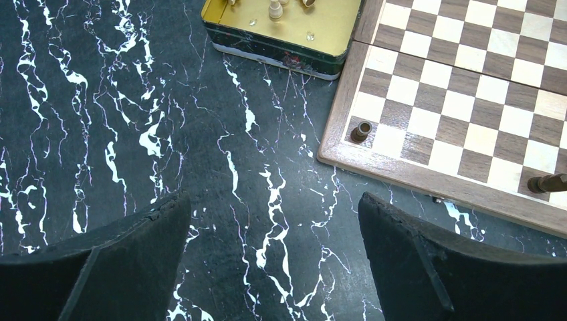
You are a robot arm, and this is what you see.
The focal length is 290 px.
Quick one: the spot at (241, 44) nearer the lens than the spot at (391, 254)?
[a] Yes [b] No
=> [b] No
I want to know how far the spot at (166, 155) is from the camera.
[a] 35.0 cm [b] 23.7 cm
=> [a] 35.0 cm
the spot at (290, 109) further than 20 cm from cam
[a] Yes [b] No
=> [a] Yes
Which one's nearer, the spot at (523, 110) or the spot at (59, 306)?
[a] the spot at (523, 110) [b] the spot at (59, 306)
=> [b] the spot at (59, 306)
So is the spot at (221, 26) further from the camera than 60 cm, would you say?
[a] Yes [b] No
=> [b] No
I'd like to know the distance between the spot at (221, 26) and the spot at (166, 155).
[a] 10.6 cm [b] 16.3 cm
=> [b] 16.3 cm
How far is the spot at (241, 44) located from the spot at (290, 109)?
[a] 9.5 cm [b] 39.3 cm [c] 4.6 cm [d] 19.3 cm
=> [a] 9.5 cm
